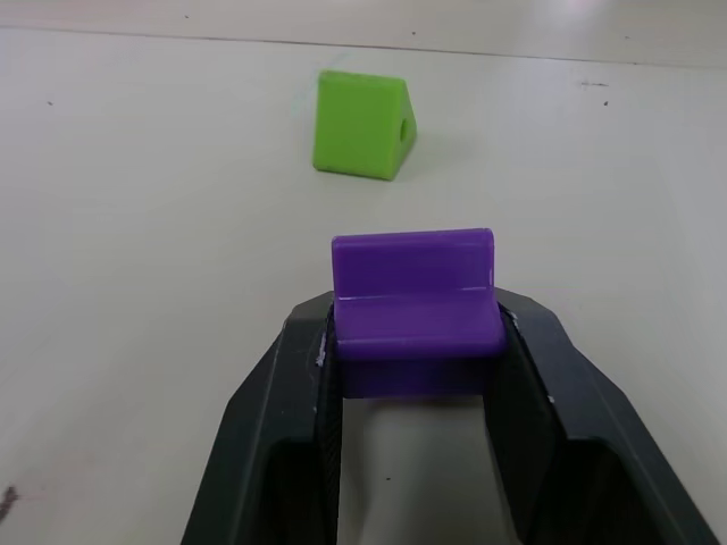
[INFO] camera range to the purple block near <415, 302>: 8 cm.
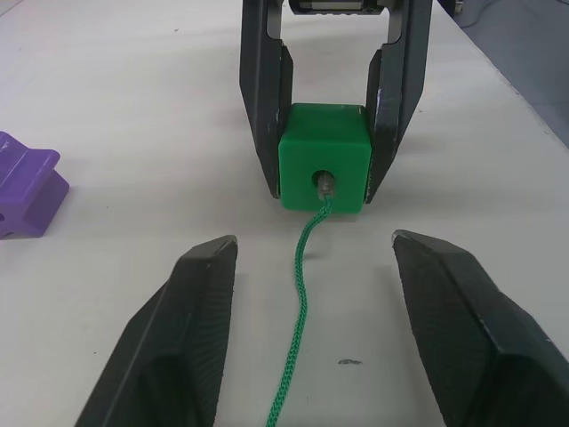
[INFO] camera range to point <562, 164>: 14 cm.
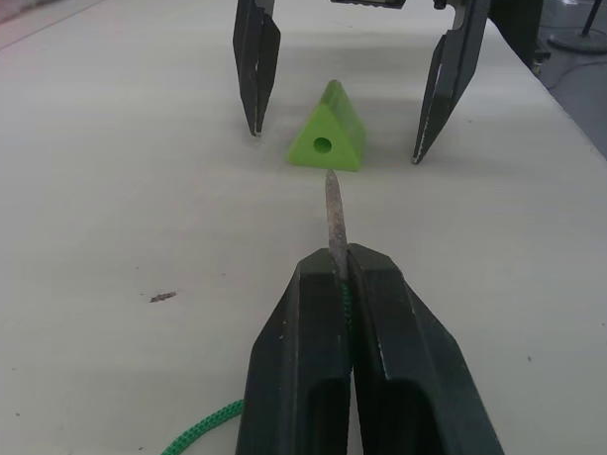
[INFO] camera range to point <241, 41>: 17 cm.
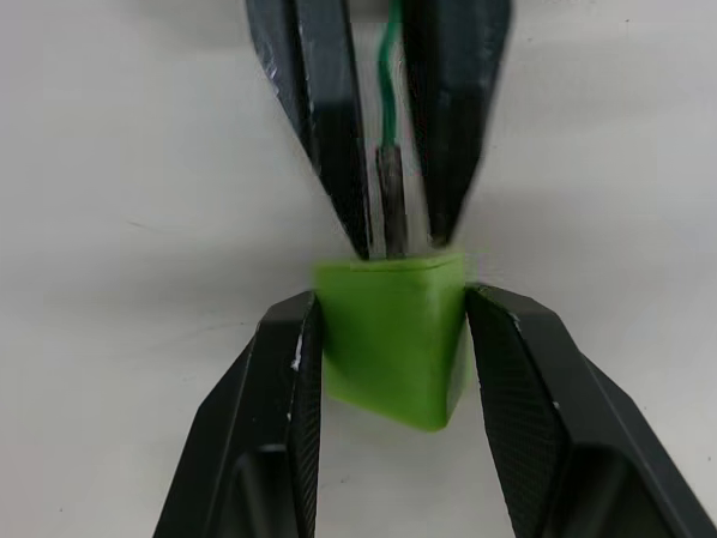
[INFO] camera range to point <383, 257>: 10 cm.
